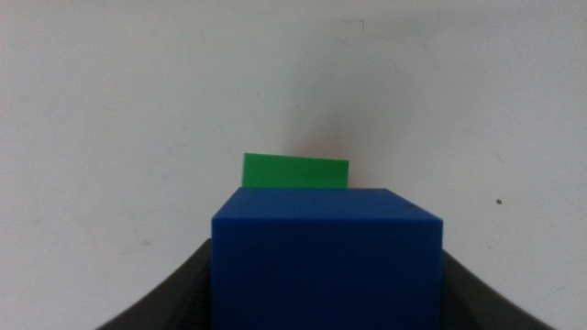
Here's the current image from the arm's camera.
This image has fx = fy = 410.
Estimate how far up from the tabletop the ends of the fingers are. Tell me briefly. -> I'd estimate 0.164 m.
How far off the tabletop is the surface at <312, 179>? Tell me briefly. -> Its height is 0.092 m.
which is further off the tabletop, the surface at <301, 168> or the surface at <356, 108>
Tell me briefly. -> It's the surface at <301, 168>.
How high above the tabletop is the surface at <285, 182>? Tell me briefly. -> Its height is 0.093 m.
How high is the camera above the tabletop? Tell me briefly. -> The camera is at 0.286 m.
